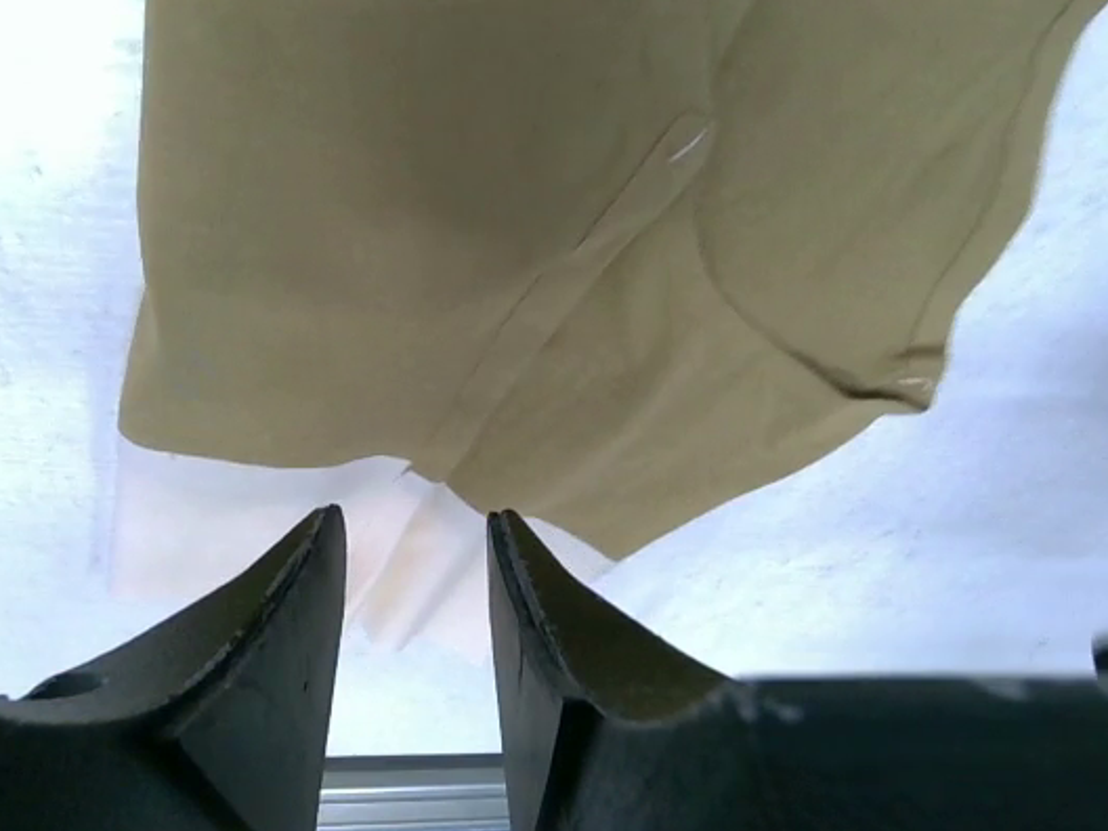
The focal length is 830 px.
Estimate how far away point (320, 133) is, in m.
0.161
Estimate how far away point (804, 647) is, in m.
0.331
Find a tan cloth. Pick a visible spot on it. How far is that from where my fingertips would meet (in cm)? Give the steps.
Where the fingertips would meet: pixel (419, 522), depth: about 14.9 cm
Tan cloth: pixel (588, 217), depth: about 17.9 cm
Ahead = object depth - fingertip depth = 17.9 - 14.9 = 3.0 cm
Right of the fingertips: about 3.6 cm
Down from the fingertips: about -6.3 cm
Distance = sqrt(ahead^2 + right^2 + down^2) = sqrt(3.0^2 + 3.6^2 + (-6.3)^2) = 7.9 cm
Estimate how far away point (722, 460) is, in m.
0.243
